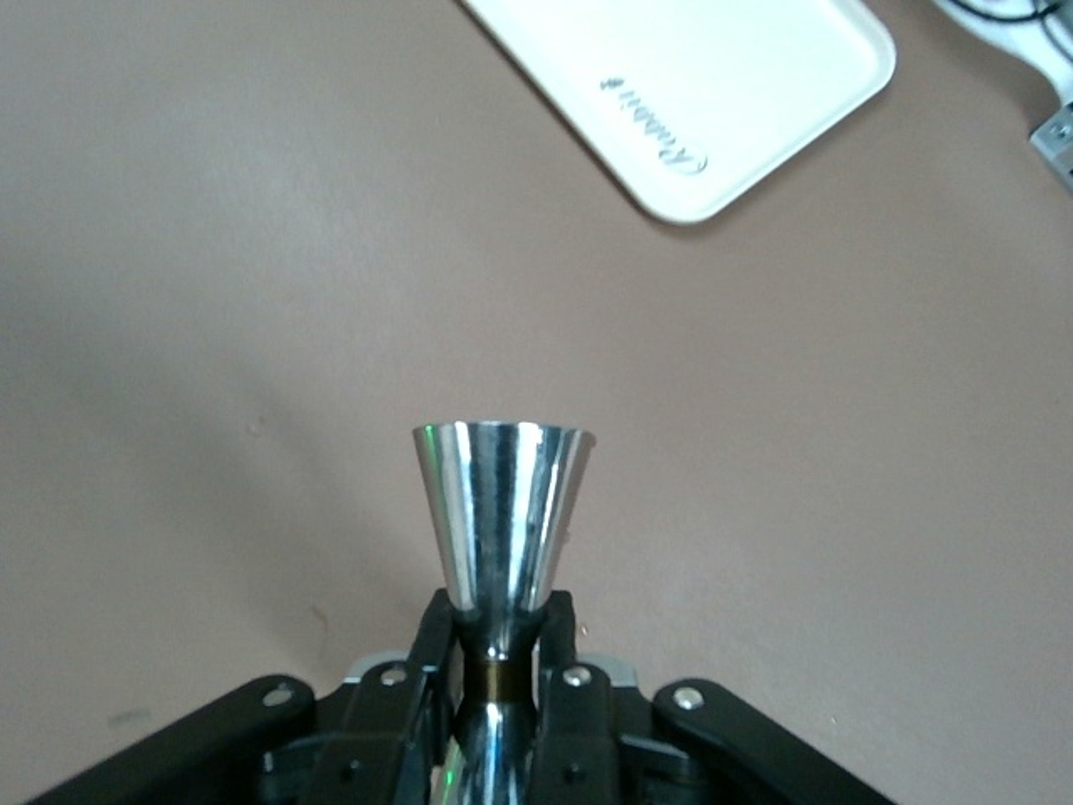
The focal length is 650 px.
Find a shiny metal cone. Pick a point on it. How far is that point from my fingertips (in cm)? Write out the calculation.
Where the fingertips would meet: pixel (501, 655), depth ≈ 16.4 cm
Shiny metal cone: pixel (500, 478), depth ≈ 13.7 cm
Forward = object depth - fingertip depth = 13.7 - 16.4 = -2.7 cm
Right of the fingertips ≈ 0.2 cm
Down from the fingertips ≈ -4.8 cm
Straight-line distance = sqrt(forward^2 + right^2 + down^2) = sqrt((-2.7)^2 + 0.2^2 + (-4.8)^2) = 5.5 cm
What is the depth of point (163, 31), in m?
0.403
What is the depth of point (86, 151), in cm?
38.3
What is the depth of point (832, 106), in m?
0.436
